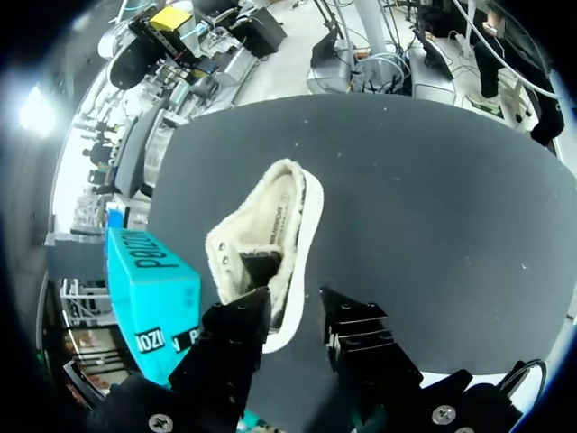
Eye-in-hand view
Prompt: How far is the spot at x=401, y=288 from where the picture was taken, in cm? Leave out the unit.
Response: 18.7

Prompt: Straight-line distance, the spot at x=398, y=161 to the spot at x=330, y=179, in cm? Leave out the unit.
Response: 9.3

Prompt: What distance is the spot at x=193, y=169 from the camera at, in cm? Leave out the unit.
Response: 40.9

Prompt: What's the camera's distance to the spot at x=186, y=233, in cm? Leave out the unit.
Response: 38.9

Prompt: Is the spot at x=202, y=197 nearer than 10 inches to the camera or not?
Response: No

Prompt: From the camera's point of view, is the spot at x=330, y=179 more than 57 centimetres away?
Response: No

